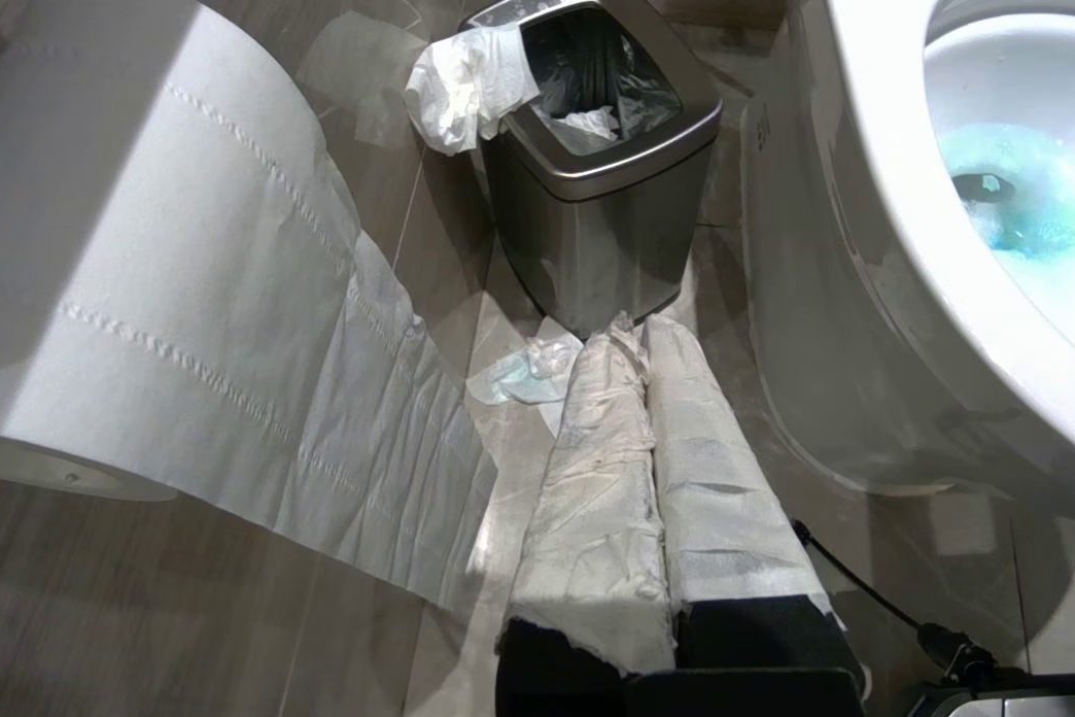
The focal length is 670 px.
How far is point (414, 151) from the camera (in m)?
0.564
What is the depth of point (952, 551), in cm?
70.5
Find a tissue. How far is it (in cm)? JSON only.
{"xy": [470, 80], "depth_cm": 56.7}
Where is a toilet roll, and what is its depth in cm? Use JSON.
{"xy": [172, 341], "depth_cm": 13.6}
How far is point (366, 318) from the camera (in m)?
0.229
